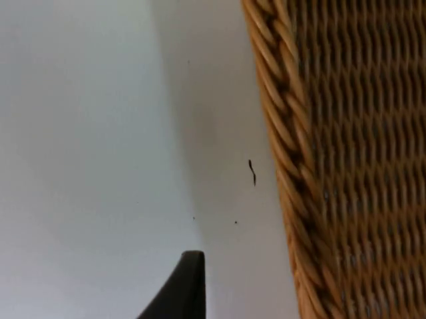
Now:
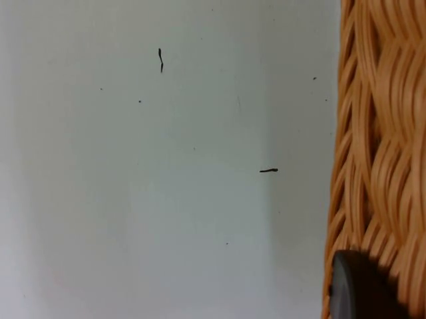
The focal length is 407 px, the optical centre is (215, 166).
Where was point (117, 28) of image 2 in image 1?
[203, 148]
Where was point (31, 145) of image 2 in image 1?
[129, 292]
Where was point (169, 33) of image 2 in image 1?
[259, 140]
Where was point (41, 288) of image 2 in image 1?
out of view
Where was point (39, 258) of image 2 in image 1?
out of view
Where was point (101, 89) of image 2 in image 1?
[193, 216]
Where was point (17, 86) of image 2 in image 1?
[108, 233]
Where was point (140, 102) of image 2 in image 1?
[236, 221]
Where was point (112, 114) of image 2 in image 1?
[208, 241]
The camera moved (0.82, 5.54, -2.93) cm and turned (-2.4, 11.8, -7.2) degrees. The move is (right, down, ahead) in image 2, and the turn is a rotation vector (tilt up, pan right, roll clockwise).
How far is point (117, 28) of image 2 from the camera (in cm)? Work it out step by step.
In image 1: (203, 148)
Lens distortion: small
With the camera's turn undone = (203, 148) rotated by (2.4, -11.8, 7.2) degrees = (121, 123)
Parallax in y = 123 - 28 = 95 px
Pixels from centre = 123 - 166 = -43 px
Depth = (focal length * move down - pixels from centre * move ahead) / parallax = (407 * 5.54 - (-43) * (-2.93)) / 95 = (2254.78 - 125.99) / 95 = 2128.79 / 95 = 22.4 cm
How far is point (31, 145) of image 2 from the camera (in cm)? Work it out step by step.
In image 1: (129, 292)
Lens distortion: small
With the camera's turn undone = (129, 292) rotated by (2.4, -11.8, 7.2) degrees = (22, 264)
Parallax in y = 264 - 145 = 119 px
Pixels from centre = 264 - 166 = 98 px
Depth = (focal length * move down - pixels from centre * move ahead) / parallax = (407 * 5.54 - 98 * (-2.93)) / 119 = (2254.78 - (-287.14)) / 119 = 2541.92 / 119 = 21.4 cm
